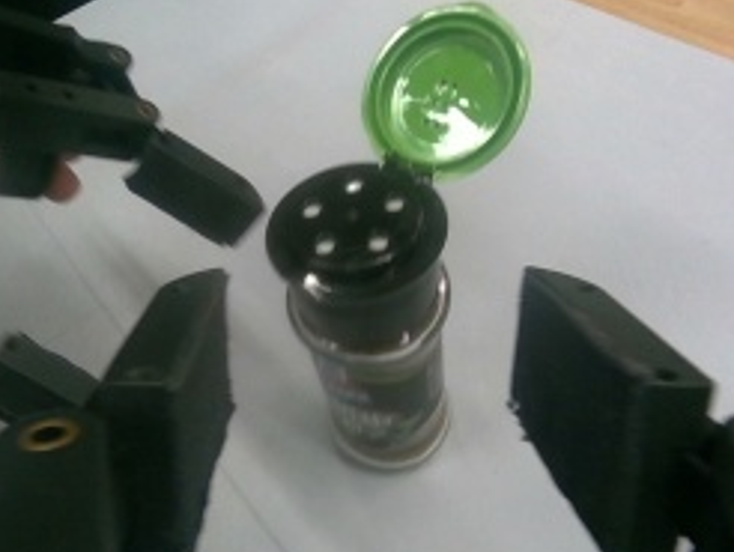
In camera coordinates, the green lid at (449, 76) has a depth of 16 cm.
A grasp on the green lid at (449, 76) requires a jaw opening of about 4 cm.
